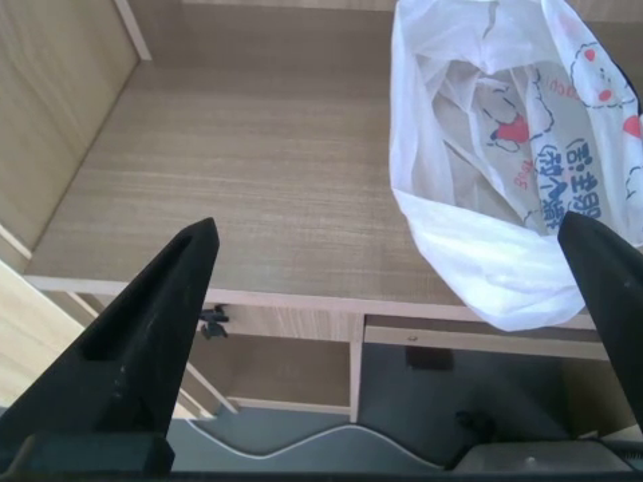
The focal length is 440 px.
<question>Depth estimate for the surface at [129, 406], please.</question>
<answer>That's 8.0 centimeters.</answer>
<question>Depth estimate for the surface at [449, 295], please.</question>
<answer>That's 39.6 centimeters.</answer>
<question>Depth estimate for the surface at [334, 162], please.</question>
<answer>That's 48.8 centimeters.</answer>
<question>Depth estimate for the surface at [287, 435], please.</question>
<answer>That's 100.5 centimeters.</answer>
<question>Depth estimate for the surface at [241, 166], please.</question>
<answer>That's 48.6 centimeters.</answer>
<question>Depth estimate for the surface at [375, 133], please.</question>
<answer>That's 51.3 centimeters.</answer>
